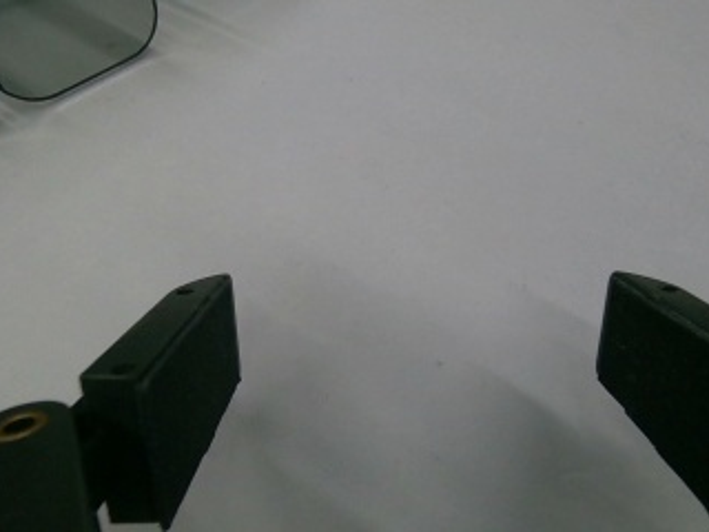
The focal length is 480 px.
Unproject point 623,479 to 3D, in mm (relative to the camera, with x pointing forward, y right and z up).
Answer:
(102, 59, -47)

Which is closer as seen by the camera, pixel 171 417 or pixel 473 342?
pixel 171 417

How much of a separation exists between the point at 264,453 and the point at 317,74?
0.137 meters

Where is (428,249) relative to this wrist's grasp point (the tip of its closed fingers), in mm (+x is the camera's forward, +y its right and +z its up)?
(24, 7, 11)

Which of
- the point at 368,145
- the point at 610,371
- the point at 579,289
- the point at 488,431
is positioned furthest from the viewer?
the point at 368,145

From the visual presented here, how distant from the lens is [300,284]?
5.00 inches

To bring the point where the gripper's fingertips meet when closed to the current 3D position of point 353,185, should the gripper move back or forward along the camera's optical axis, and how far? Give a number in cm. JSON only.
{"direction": "forward", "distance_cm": 3.7}

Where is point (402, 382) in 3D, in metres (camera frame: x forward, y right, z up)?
(0.113, 0.011, -0.027)

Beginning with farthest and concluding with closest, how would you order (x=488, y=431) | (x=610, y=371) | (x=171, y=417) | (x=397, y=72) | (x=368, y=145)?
(x=397, y=72), (x=368, y=145), (x=488, y=431), (x=610, y=371), (x=171, y=417)

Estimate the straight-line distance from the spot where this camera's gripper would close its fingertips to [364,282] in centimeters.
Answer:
2.0

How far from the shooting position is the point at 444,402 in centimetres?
11.0

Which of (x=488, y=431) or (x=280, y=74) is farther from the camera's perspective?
(x=280, y=74)

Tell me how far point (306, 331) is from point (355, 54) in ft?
0.405

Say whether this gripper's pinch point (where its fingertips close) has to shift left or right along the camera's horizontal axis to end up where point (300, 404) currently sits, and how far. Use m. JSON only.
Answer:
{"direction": "left", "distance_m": 0.026}

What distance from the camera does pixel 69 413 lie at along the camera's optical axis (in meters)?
0.055

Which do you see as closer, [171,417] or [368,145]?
[171,417]

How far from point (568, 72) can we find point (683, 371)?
16.2 centimetres

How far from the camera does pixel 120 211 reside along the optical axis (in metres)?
0.138

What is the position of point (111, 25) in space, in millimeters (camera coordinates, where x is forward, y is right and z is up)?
(187, -92, 92)

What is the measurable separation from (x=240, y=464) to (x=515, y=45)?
0.636 feet

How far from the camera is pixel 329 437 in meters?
0.105

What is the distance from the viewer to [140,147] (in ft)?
0.502

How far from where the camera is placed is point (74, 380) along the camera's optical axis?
109 millimetres

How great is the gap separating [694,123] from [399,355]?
156mm

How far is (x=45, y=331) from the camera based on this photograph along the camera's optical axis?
0.380 feet

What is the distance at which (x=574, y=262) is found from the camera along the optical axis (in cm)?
13.6

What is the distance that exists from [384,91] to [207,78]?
0.064m
